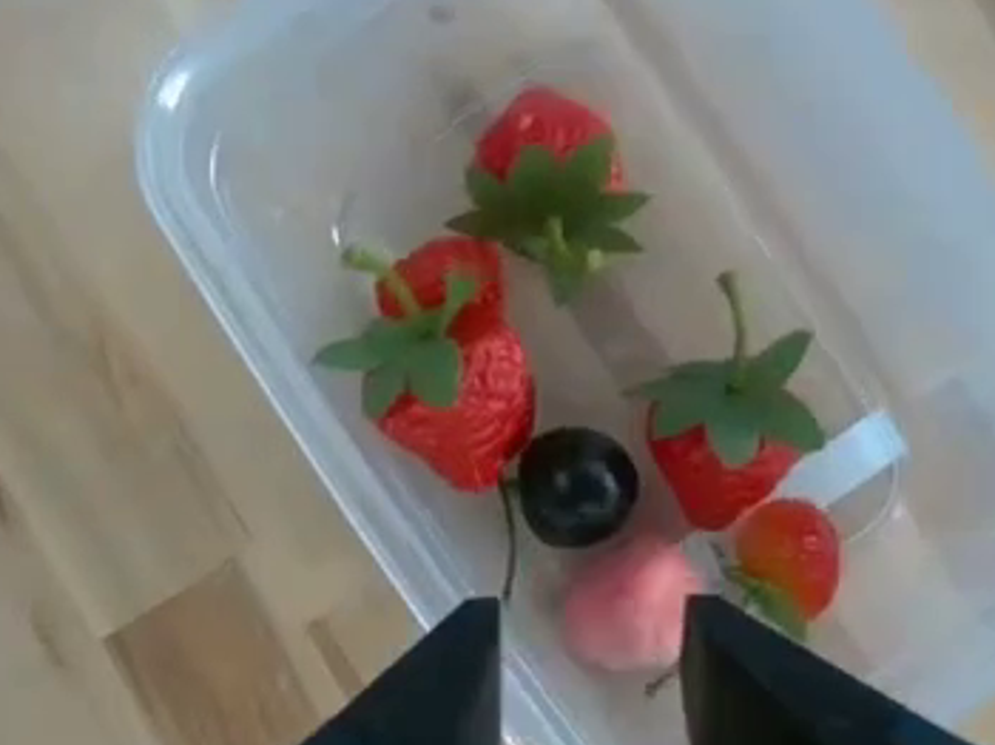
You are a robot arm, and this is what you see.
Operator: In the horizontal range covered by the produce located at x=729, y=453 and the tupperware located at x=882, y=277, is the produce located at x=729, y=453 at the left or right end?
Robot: Left.
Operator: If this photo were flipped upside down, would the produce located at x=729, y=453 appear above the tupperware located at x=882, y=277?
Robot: Yes.
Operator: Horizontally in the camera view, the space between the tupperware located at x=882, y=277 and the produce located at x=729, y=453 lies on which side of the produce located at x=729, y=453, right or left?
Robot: Right.
